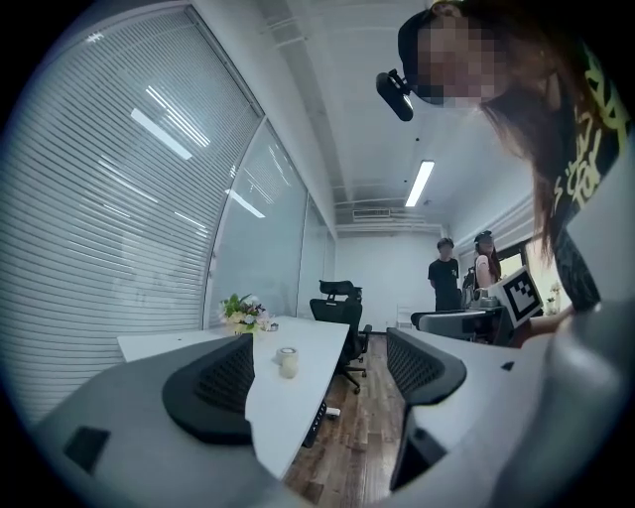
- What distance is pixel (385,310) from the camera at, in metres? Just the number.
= 3.304
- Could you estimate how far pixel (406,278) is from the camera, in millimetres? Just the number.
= 3383
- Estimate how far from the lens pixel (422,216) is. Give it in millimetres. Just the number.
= 3277
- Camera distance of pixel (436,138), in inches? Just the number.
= 64.6
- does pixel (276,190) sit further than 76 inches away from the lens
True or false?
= False
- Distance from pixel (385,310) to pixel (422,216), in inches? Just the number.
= 99.0
